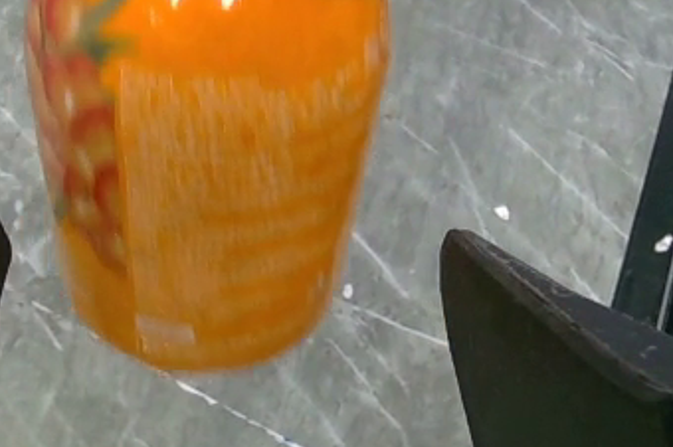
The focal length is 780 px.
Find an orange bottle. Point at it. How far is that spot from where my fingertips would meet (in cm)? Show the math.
Where the fingertips would meet: pixel (219, 245), depth ≈ 14.9 cm
Orange bottle: pixel (206, 78), depth ≈ 10.8 cm
Forward = object depth − fingertip depth = 10.8 − 14.9 = -4.1 cm
Right of the fingertips ≈ 0.0 cm
Down from the fingertips ≈ -2.8 cm
Straight-line distance = √(forward² + right² + down²) = √((-4.1)² + 0.0² + (-2.8)²) = 5.0 cm
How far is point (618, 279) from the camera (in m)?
0.44
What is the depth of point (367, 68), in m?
0.12
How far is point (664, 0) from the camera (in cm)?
54.5
